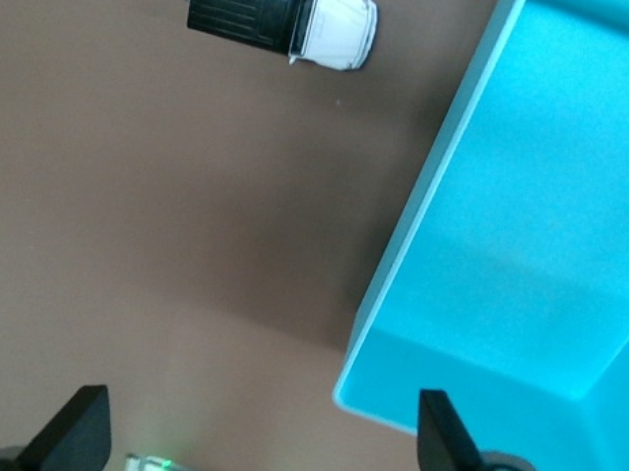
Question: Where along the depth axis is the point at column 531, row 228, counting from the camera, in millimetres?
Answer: 422

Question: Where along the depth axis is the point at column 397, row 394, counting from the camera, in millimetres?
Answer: 422

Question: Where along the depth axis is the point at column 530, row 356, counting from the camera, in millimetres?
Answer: 474

